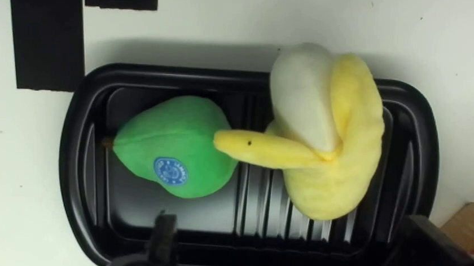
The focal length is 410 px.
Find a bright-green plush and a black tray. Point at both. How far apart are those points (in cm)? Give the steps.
Bright-green plush: pixel (181, 146), depth: about 24.6 cm
Black tray: pixel (199, 222), depth: about 32.5 cm
Gap in the image plane: about 5.5 cm
Depth gap = 32.5 - 24.6 = 7.9 cm
Straight-line distance = sqrt(gap in the image plane^2 + depth gap^2) = sqrt(5.5^2 + 7.9^2) = 9.6 cm
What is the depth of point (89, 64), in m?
0.29
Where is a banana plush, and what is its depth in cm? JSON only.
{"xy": [332, 191], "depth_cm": 24.1}
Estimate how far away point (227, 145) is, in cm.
23.1
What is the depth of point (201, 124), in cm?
24.8
